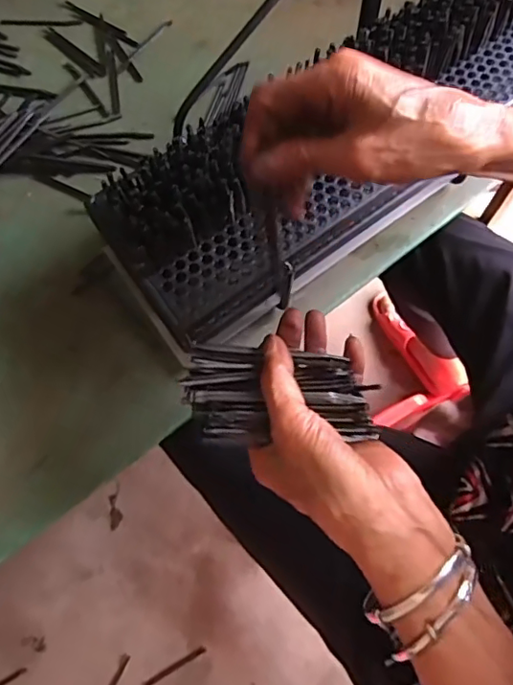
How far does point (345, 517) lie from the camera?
289mm

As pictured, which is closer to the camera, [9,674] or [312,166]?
[312,166]

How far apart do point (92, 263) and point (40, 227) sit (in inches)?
3.05

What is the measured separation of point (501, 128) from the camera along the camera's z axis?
0.267 m

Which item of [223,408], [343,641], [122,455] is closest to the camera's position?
[223,408]

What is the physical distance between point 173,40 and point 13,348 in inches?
15.71

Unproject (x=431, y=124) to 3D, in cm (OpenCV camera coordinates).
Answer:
(8.7, -10.9, 25.4)

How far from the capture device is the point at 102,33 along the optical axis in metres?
0.586

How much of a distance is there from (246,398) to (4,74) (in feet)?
1.666

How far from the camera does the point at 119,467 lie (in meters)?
0.444

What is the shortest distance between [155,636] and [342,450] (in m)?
0.789

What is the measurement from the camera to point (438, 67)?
43.2 centimetres

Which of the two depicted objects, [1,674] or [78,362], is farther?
[1,674]

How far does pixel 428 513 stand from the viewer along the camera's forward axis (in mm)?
299

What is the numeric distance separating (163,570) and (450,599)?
78.7 cm

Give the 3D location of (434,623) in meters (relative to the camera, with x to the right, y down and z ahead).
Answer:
(0.082, 0.125, 0.283)

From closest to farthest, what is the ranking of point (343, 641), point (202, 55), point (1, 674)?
point (343, 641) < point (202, 55) < point (1, 674)

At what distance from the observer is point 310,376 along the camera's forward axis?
1.146 feet

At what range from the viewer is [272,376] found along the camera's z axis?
32.7 cm

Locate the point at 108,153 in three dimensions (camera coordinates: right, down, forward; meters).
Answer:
(-0.155, -0.199, 0.528)

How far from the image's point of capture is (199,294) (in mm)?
390

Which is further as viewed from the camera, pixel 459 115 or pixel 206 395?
pixel 206 395

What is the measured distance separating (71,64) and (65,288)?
0.971ft
